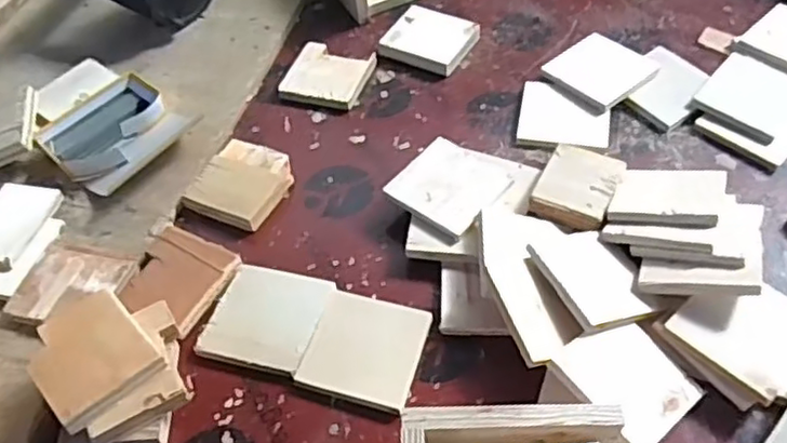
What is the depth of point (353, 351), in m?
0.594
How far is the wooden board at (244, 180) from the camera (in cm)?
71.8
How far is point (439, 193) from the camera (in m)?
0.669
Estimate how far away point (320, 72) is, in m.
0.811
